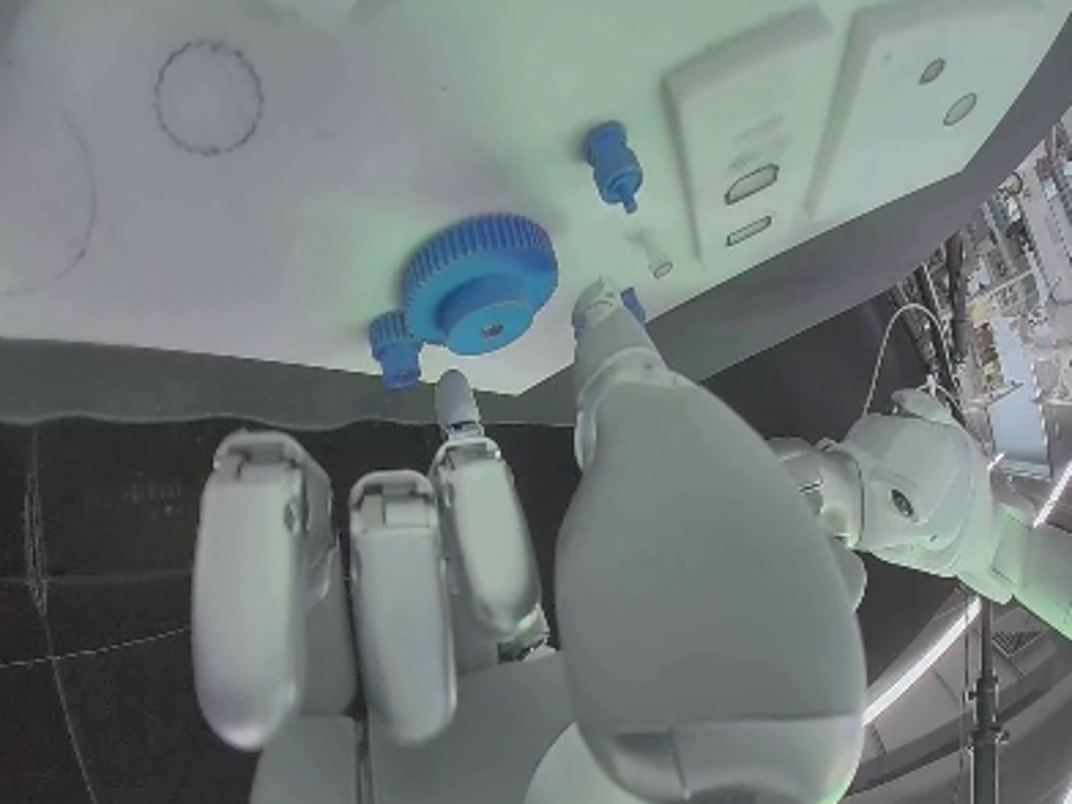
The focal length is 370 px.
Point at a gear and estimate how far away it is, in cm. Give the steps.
Position in the image: (482, 283)
Endpoints: (405, 323), (555, 248)
Apparent size = √((555 - 405)² + (323 - 248)²) = 168 px
Physical size ≈ 5.8 cm
Distance from the camera = focal length · physical size / apparent size = 370 · 5.8 / 168 = 12.8 cm
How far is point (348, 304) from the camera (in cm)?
12.1
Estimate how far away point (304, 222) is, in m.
0.080
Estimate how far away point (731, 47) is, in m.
0.071
